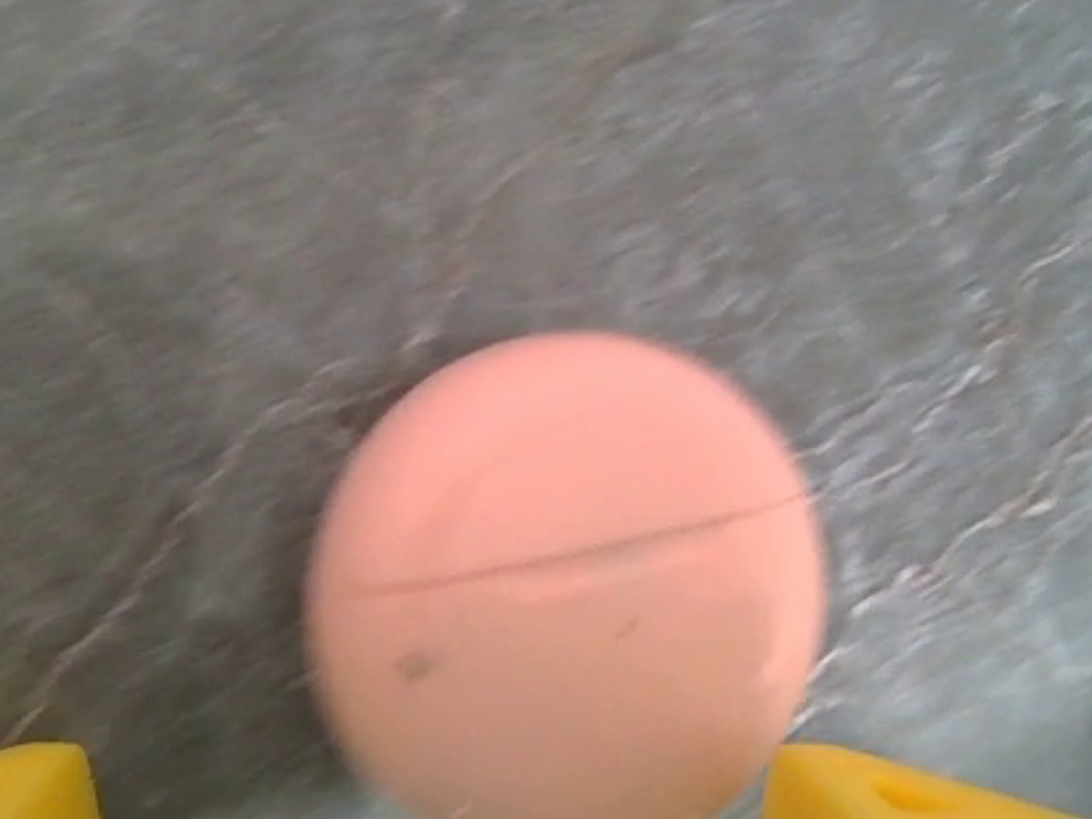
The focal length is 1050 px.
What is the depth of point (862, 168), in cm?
12.1
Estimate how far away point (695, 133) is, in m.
0.11
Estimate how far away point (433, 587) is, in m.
0.08
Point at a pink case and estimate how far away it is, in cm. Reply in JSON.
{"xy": [563, 595], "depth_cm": 8.7}
